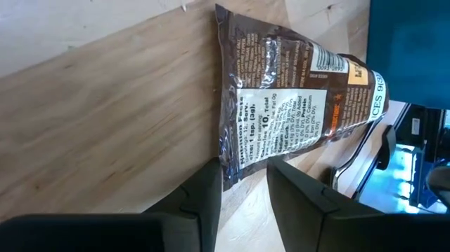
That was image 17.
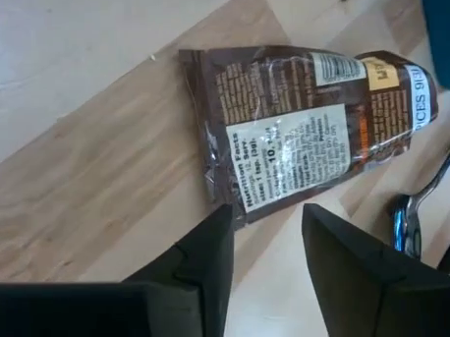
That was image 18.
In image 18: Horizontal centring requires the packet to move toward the left.
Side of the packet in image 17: right.
